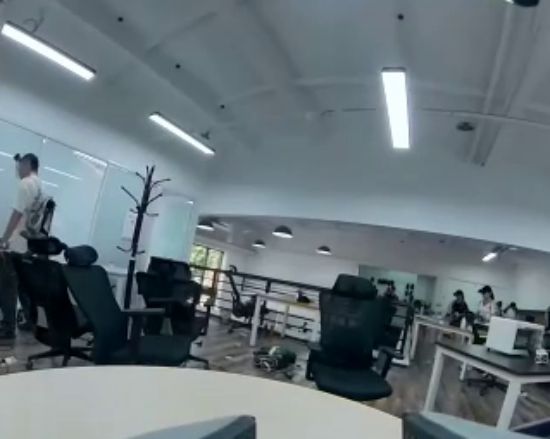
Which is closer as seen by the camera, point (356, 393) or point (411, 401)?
point (356, 393)

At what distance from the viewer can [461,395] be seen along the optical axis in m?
2.025

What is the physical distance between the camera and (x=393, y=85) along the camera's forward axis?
6.796 ft

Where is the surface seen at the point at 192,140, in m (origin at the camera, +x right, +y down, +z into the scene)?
(-1.261, -1.222, 4.125)

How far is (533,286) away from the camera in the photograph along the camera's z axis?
11.037 feet

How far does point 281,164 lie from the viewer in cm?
514.6

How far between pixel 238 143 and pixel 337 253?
2991mm

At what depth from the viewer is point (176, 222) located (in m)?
5.303

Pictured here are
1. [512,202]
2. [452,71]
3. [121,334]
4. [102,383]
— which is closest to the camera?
[102,383]

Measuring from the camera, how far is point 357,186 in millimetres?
4291

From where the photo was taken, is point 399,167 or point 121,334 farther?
point 399,167

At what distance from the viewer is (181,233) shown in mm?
5407

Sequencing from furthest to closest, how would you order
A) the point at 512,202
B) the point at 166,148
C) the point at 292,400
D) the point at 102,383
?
the point at 166,148 > the point at 512,202 > the point at 292,400 > the point at 102,383

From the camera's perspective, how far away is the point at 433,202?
141.95 inches

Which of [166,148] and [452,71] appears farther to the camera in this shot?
[166,148]

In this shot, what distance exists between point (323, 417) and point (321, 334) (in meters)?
1.343

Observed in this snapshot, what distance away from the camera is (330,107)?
398.2 centimetres

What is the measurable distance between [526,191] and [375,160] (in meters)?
2.503

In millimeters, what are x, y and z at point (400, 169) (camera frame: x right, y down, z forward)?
(1992, -897, 4021)

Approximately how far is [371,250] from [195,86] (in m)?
4.116

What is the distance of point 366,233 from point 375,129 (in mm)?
1892

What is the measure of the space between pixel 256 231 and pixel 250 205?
72.5 centimetres

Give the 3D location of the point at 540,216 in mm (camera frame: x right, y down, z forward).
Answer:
(3853, -334, 2727)
